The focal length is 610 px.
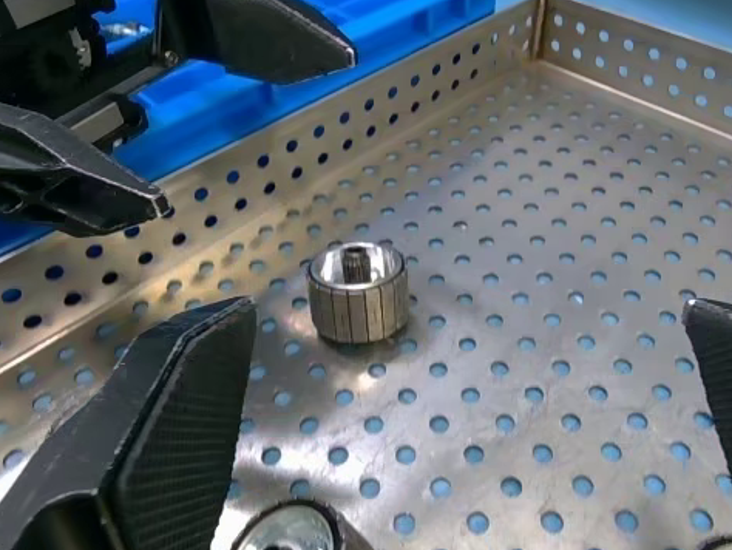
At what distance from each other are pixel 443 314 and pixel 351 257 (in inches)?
1.65

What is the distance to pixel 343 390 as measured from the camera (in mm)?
207

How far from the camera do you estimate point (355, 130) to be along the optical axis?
0.936 ft

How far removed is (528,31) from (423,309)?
0.20 m

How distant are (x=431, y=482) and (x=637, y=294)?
0.11 metres

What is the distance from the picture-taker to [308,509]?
0.504 ft

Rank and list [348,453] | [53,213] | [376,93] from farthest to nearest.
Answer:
[376,93], [348,453], [53,213]

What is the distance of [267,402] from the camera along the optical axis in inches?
8.11

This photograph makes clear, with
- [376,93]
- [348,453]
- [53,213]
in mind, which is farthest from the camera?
[376,93]

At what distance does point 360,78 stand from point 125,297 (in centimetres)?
14.0

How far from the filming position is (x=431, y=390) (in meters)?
0.20

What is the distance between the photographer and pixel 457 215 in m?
0.26

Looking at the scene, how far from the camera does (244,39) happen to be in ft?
0.62

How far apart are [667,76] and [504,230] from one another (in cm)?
12.8

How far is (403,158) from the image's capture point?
294 millimetres

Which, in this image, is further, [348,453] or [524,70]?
[524,70]

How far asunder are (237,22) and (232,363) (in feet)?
0.43

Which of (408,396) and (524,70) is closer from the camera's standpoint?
(408,396)

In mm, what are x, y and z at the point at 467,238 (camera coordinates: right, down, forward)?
(42, -15, 252)

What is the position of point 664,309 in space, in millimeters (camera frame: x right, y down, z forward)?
(110, 13, 216)

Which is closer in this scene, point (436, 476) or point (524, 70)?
point (436, 476)

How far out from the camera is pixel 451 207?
0.27 meters

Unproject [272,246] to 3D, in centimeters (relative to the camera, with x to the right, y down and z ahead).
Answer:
(-3.9, -1.2, 25.8)
